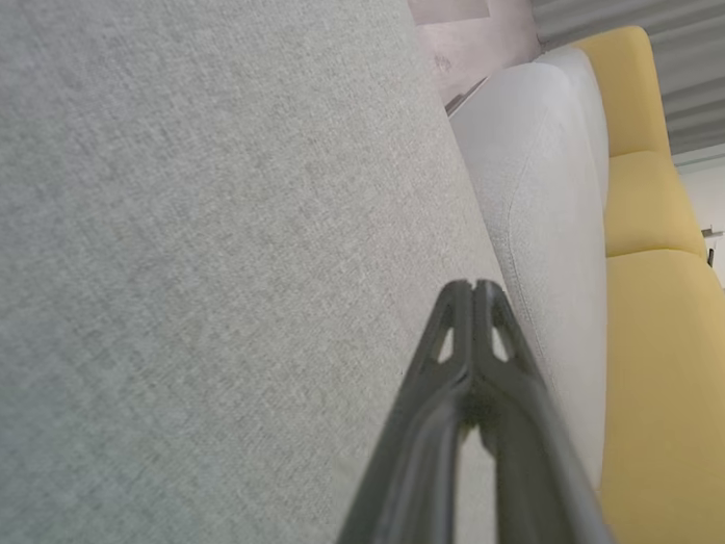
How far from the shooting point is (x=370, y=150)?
23.4cm

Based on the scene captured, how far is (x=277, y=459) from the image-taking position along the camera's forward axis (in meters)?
0.159

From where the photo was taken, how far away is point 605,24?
3.014 m

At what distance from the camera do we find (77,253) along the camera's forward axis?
12.4 centimetres

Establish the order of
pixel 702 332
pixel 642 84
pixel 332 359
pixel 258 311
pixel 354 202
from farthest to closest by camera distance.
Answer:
pixel 642 84, pixel 702 332, pixel 354 202, pixel 332 359, pixel 258 311

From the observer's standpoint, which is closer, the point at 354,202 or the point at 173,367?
the point at 173,367

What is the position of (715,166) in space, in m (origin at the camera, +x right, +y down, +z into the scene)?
(2.129, -0.642, 2.710)

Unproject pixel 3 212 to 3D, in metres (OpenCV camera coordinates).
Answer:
(-0.070, -0.012, 0.114)

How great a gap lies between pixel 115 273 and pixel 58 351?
21 millimetres

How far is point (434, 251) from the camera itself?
27.4cm

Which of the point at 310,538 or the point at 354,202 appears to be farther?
the point at 354,202

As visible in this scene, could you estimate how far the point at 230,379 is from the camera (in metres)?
0.151

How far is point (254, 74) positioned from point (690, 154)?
371.5cm

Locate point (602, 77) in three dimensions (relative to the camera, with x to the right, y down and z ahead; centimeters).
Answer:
(126.9, -104.8, 248.7)

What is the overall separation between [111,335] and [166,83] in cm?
7.0

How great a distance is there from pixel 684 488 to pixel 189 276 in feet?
3.081

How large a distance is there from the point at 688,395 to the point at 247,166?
42.89 inches

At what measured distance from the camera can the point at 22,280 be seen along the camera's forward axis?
0.115 metres

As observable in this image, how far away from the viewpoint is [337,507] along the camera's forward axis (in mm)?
176

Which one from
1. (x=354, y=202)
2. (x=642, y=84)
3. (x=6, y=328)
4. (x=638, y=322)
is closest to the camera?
(x=6, y=328)

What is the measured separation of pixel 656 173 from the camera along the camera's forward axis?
6.859 ft

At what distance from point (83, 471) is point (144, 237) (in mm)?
54

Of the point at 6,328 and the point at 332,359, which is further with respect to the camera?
the point at 332,359
